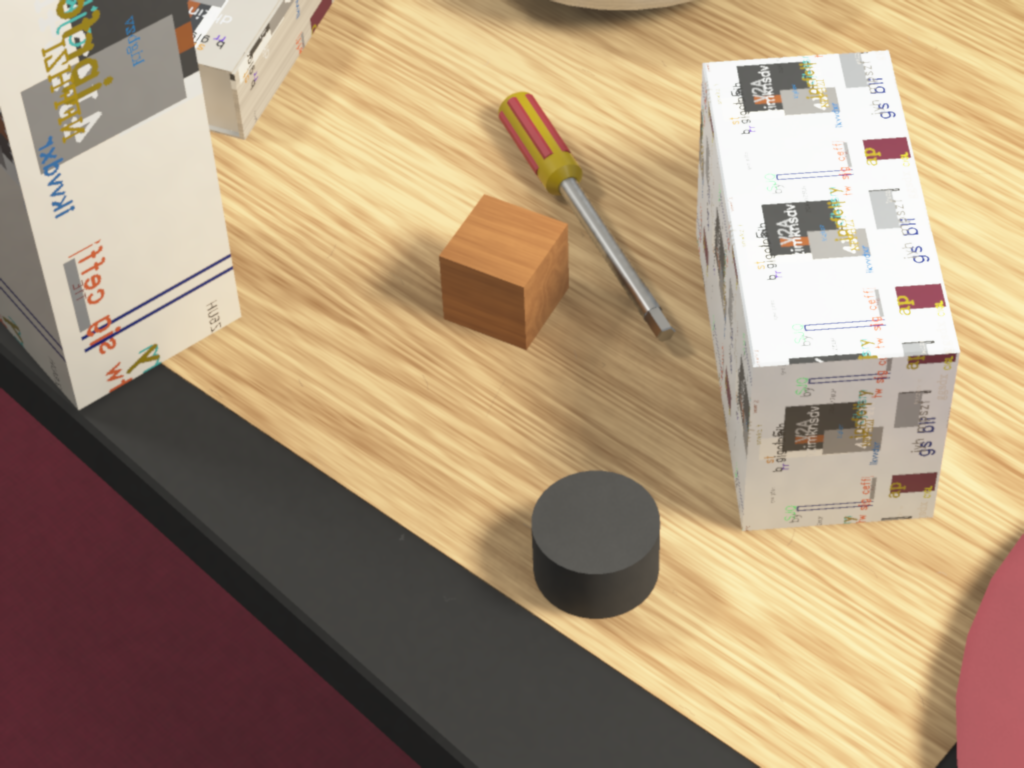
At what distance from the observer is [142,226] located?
0.794m

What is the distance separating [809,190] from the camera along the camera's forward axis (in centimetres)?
77.2

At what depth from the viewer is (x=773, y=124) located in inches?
31.13

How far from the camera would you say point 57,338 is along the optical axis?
0.804 m

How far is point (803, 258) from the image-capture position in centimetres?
75.4

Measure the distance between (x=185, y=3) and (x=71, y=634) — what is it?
1.223m

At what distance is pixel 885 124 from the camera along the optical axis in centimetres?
78.9

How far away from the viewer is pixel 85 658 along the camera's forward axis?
6.206 feet

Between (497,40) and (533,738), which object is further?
(497,40)

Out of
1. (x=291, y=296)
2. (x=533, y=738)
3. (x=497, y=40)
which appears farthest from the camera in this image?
(x=497, y=40)

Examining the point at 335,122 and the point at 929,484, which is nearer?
the point at 929,484

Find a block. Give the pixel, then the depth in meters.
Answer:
[504,271], 0.821 meters

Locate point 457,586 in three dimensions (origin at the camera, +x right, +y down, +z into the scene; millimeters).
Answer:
(-17, 63, 781)

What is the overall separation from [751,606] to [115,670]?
1.181 metres

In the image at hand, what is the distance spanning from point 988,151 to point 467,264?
201mm

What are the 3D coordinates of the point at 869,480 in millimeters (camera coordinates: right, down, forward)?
(110, 30, 774)

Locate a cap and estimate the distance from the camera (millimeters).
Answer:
(596,544), 759 millimeters

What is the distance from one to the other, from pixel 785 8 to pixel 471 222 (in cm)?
18.2

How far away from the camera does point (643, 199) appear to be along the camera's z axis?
2.900ft
